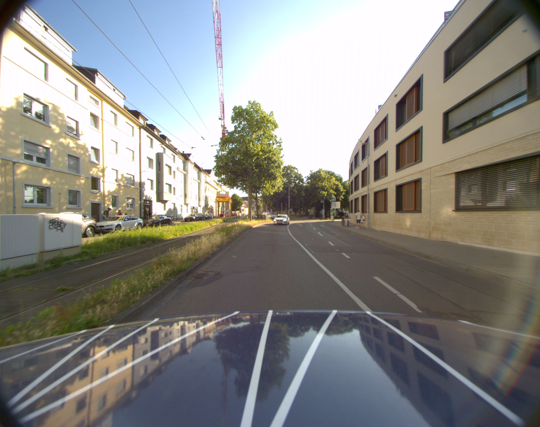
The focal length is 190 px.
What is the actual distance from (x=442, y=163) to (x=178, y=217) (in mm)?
40498

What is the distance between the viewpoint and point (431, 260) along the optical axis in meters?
8.02

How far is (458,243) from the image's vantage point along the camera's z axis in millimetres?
8704

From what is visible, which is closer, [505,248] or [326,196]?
[505,248]

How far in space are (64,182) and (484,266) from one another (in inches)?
1032

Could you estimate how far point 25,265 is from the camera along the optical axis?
16.7 ft

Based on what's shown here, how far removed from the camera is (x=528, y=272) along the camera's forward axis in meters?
6.21

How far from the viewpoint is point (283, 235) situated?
54.9ft

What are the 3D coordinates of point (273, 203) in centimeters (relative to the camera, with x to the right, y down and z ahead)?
(94, -442, 6965)

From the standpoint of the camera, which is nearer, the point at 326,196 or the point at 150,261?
the point at 150,261

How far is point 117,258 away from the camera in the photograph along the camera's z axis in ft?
23.9

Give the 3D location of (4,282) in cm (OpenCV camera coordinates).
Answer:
(-621, 156, 442)

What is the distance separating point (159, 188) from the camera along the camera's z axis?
30487mm

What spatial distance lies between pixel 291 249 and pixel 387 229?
9666 mm

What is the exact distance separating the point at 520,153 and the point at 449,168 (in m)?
2.90

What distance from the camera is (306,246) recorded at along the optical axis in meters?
11.3

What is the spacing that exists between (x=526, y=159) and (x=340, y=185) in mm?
72487

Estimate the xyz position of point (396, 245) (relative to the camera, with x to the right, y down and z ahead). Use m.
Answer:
(7.93, 1.89, 12.02)

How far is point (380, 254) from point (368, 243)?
120 inches

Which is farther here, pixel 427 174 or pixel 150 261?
pixel 427 174

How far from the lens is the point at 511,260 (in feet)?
22.3

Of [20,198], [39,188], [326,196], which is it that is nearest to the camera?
[20,198]

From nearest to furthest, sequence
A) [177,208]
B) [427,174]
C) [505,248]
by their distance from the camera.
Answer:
1. [505,248]
2. [427,174]
3. [177,208]
